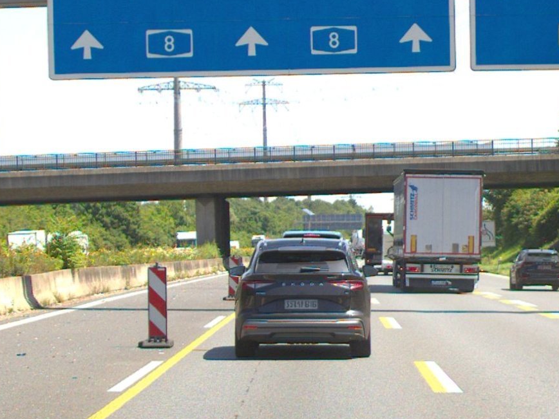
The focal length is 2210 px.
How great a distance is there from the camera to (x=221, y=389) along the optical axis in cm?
2333

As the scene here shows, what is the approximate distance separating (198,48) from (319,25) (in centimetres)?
282

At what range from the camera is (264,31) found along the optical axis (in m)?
50.6

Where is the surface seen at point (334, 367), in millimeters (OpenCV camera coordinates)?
(679, 1949, 27256)

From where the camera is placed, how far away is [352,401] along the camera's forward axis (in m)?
21.3

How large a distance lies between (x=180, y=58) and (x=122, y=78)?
139 centimetres

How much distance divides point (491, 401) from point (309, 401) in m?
1.88

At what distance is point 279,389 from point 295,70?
27.7 meters

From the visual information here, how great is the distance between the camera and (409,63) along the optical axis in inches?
1987

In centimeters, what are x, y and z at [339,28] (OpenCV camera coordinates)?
(136, -411, 5050)

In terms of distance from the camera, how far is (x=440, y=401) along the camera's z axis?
70.0ft

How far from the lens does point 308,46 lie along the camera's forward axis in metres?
50.6

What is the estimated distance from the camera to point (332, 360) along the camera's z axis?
2874 centimetres

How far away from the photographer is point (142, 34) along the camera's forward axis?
50611 millimetres

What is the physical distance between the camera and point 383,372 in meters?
26.6

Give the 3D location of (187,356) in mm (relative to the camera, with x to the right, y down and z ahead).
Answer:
(-1266, 2011, 30225)
